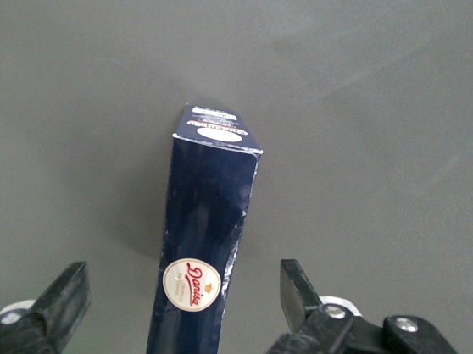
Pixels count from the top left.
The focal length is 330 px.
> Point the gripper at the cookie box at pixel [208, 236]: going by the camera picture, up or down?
up
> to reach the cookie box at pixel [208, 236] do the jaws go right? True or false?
True.
